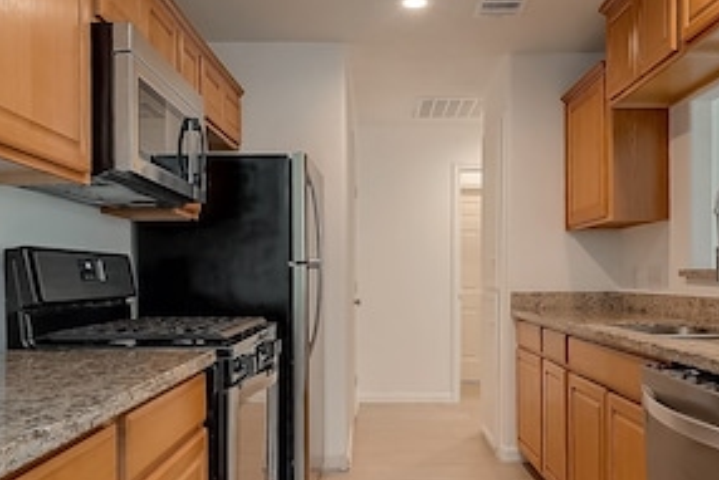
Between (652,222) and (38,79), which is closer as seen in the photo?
(38,79)

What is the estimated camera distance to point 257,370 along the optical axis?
2496 mm

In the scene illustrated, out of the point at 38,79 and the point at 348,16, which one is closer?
the point at 38,79

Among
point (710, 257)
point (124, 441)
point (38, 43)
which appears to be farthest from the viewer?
point (710, 257)

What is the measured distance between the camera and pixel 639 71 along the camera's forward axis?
2952 millimetres

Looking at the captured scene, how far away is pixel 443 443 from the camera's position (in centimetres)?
471

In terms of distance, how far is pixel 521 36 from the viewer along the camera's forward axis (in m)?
3.94

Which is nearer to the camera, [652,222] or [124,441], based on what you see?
[124,441]

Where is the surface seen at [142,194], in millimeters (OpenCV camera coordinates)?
(-739, -156, 2463)

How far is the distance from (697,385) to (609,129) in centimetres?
204

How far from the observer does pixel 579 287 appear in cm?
420

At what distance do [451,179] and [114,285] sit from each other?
3.90 metres

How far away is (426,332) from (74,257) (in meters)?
4.09

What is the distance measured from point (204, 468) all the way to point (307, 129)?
7.96 feet

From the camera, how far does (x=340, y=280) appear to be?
414 centimetres

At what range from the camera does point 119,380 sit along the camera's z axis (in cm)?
143

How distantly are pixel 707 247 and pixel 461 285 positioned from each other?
3343 mm

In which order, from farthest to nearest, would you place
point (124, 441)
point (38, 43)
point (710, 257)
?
1. point (710, 257)
2. point (38, 43)
3. point (124, 441)

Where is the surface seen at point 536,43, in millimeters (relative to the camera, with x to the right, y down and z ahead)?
(1018, -1125, 4076)

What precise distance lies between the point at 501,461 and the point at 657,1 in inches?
107

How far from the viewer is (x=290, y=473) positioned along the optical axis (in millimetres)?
3232

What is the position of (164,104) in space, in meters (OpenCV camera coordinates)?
(-0.61, -0.43, 2.27)

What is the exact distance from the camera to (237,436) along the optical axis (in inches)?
84.4
